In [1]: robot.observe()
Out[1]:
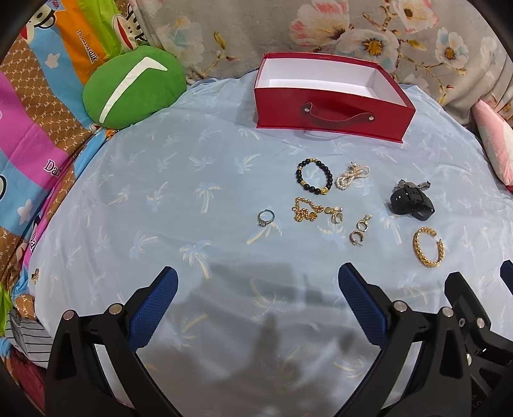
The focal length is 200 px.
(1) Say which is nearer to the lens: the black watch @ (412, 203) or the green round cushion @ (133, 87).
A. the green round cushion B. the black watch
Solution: B
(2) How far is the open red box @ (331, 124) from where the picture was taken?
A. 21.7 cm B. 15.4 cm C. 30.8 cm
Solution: C
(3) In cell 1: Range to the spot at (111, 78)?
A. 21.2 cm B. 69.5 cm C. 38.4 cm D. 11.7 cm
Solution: C
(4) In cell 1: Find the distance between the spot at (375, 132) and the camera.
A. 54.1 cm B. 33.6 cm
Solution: B
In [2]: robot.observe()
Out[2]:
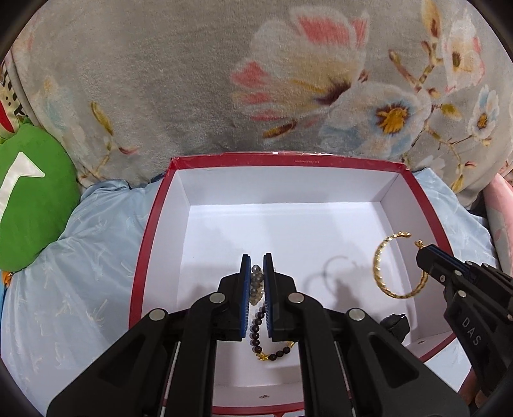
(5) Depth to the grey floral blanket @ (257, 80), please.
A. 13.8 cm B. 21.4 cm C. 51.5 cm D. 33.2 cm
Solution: B
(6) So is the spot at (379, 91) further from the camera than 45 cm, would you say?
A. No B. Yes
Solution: A
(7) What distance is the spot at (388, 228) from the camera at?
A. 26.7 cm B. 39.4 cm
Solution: A
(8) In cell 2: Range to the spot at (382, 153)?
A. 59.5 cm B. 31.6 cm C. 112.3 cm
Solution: B
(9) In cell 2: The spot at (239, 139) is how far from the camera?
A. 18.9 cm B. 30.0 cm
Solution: B
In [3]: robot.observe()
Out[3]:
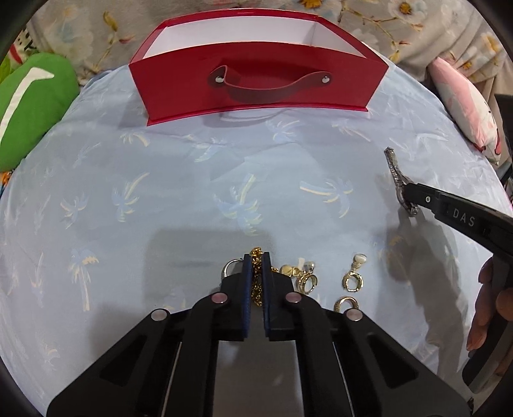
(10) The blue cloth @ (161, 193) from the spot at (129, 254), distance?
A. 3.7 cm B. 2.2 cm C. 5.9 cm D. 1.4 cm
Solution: C
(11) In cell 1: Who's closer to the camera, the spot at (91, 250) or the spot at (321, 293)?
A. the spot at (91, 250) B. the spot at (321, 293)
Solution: B
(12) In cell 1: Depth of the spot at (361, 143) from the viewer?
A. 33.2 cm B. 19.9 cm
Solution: A
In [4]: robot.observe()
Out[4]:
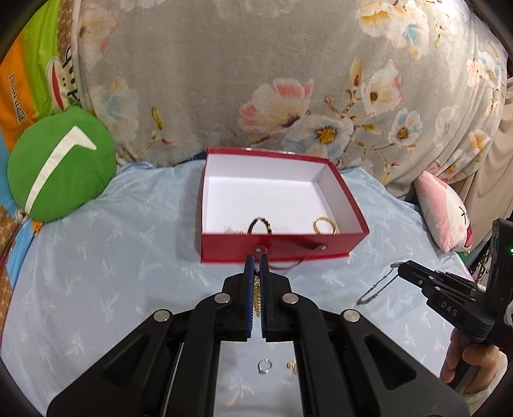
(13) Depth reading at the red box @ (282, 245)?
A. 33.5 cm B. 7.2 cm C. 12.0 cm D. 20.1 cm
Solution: A
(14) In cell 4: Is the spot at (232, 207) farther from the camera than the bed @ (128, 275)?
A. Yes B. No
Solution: A
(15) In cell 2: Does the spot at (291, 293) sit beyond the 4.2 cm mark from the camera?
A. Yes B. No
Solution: A
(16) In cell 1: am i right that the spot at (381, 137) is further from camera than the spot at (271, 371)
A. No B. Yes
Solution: B
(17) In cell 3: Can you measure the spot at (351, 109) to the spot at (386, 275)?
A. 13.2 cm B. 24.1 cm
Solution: B
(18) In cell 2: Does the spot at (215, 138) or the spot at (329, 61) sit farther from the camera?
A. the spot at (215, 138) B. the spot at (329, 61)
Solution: A
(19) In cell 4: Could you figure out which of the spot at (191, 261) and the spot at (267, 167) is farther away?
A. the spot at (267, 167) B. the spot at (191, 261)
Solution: A
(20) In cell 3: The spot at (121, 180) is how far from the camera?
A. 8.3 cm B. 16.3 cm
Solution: B
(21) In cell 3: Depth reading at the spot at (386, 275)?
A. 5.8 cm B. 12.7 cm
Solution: B
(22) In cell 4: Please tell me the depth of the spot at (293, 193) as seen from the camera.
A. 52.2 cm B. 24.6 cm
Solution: A
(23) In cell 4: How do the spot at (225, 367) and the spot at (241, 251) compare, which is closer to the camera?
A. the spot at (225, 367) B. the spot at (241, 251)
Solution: A
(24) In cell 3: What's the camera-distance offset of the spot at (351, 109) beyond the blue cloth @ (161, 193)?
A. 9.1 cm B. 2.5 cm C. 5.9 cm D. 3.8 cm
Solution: A
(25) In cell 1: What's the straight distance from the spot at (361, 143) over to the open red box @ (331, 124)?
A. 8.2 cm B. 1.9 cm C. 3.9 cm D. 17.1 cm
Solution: A
